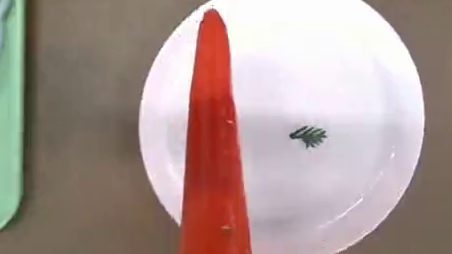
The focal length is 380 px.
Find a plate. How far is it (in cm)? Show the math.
Location: (327, 87)
Edge pixels: (155, 57), (411, 177)
Apparent size = √((411 − 155)² + (177 − 57)²) = 283 px
True size ≈ 18.7 cm
Depth = focal length × true size / apparent size = 380 × 18.7 / 283 = 25.1 cm
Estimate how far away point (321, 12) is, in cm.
23.9
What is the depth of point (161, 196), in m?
0.24
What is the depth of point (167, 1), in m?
0.24
